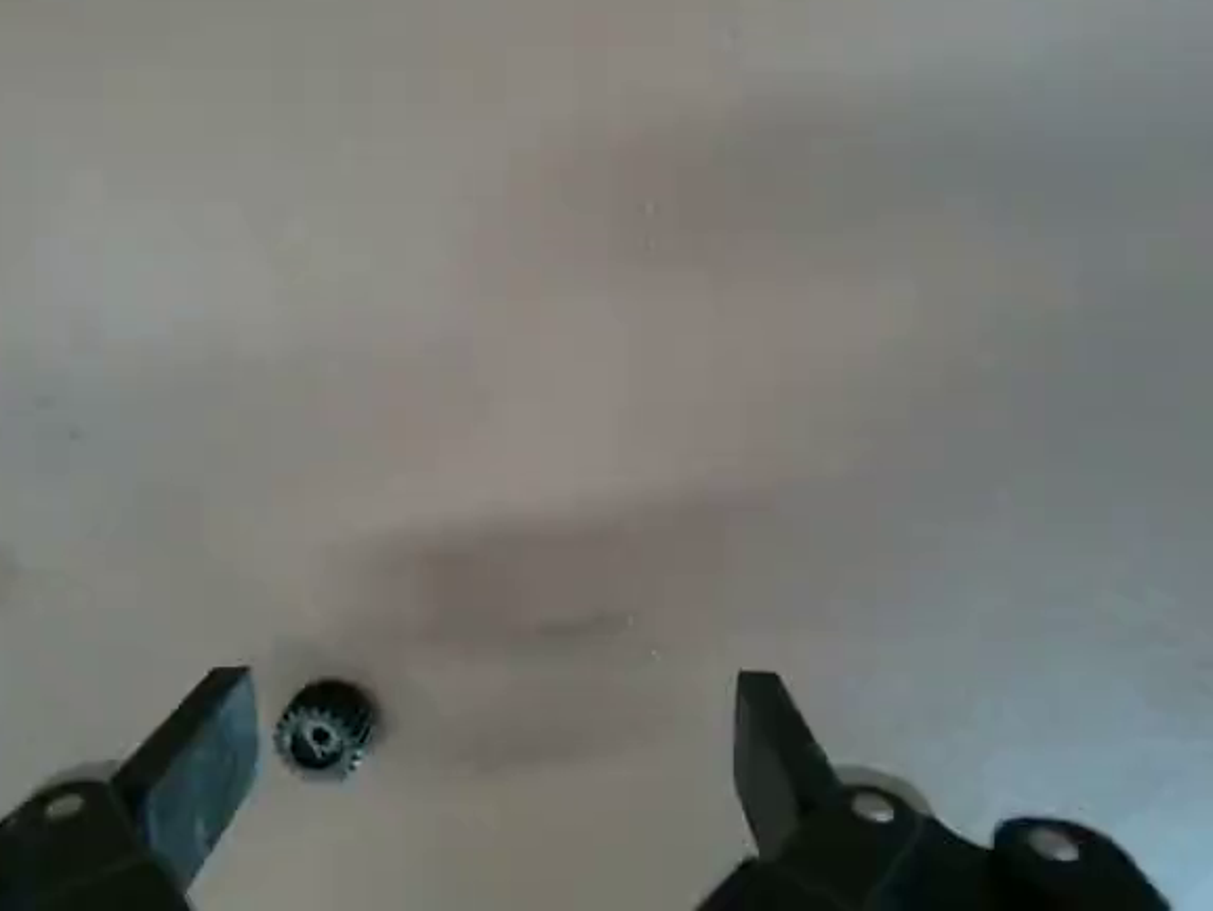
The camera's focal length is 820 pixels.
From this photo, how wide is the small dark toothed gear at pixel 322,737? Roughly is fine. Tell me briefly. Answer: Maybe 2 cm.
